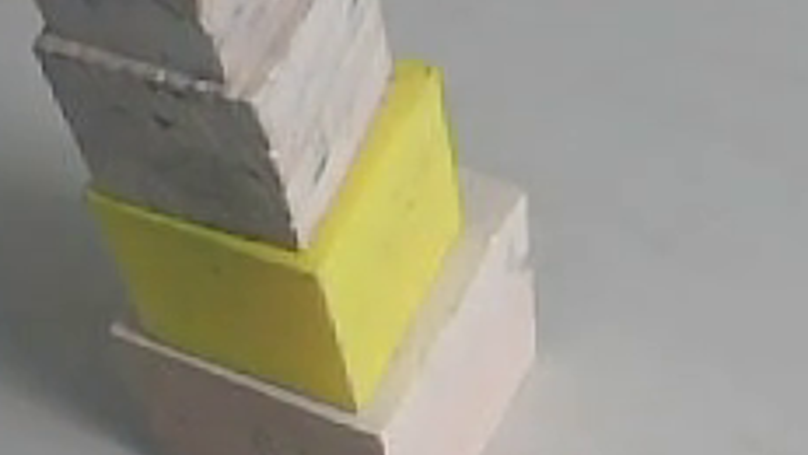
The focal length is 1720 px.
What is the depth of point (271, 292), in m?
0.38
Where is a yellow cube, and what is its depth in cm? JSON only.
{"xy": [316, 316], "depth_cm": 37.9}
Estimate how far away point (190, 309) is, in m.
0.41
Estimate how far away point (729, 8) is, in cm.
56.2
